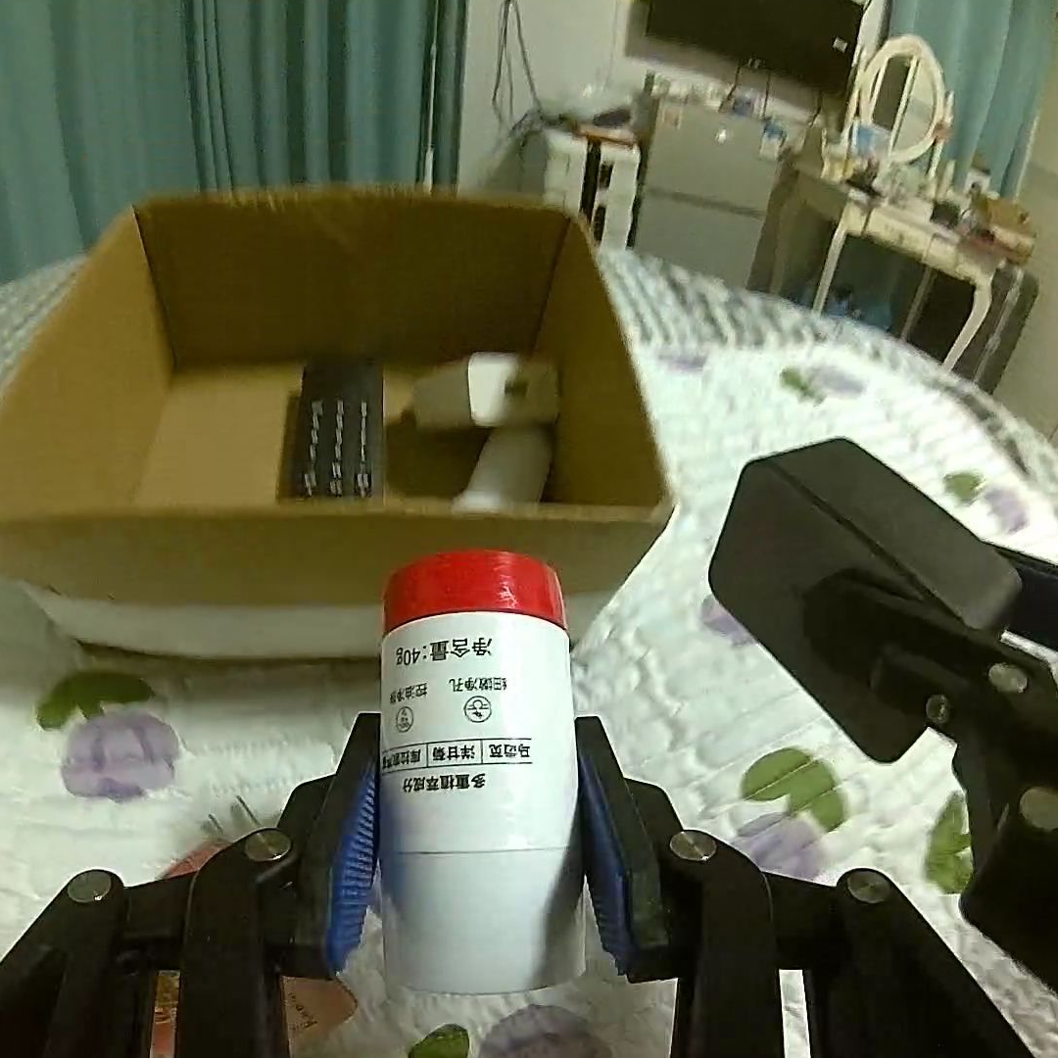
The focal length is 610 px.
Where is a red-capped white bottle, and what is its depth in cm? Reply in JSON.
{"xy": [480, 853], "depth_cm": 8.4}
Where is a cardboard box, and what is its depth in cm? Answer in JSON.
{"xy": [126, 469], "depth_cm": 25.0}
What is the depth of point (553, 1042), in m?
0.158
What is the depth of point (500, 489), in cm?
25.6
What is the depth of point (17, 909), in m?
0.141
